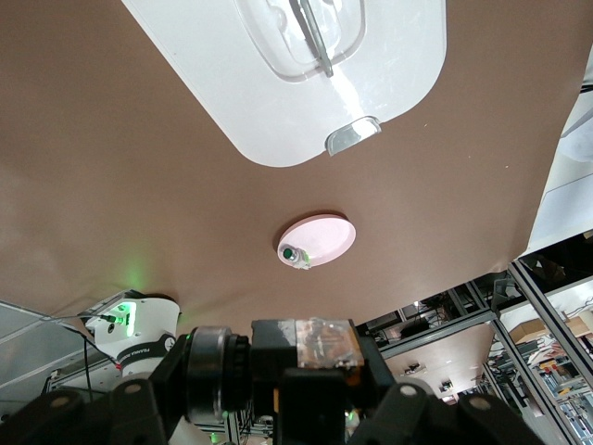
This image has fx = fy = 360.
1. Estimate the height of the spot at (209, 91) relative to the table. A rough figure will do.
149 mm
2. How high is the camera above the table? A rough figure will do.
456 mm
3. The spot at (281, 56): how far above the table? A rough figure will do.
150 mm
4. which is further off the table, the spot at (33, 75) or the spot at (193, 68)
the spot at (193, 68)
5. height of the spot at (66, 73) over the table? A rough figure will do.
0 mm
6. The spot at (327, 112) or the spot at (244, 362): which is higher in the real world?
the spot at (244, 362)
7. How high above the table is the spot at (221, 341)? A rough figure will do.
405 mm
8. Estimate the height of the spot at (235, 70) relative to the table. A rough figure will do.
150 mm
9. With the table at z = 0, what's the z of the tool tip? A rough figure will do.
405 mm
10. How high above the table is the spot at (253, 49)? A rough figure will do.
150 mm
